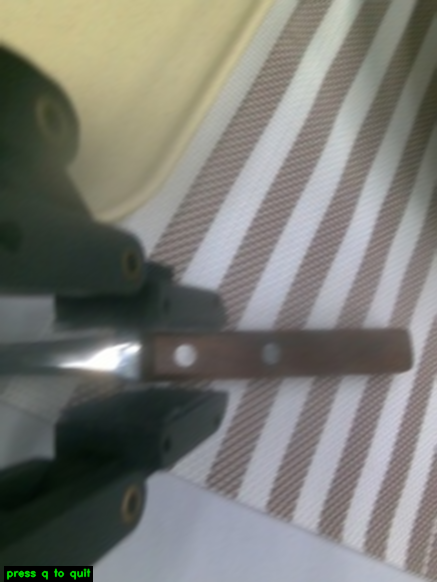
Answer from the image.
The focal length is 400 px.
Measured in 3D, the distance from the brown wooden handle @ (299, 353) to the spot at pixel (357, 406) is 2.1 inches.
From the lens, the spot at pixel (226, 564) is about 4.3 inches away.
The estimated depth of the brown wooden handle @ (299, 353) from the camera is 3.9 inches.
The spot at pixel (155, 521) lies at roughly 4.0 inches from the camera.
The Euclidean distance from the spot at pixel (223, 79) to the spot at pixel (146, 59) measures 0.9 inches.
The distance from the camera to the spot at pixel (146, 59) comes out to 4.7 inches.
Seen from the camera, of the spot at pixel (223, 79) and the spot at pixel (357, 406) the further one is the spot at pixel (357, 406).
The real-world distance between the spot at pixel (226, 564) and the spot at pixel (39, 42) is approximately 5.9 inches.
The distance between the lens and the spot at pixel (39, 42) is 4.2 inches.
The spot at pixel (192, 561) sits 4.1 inches from the camera.
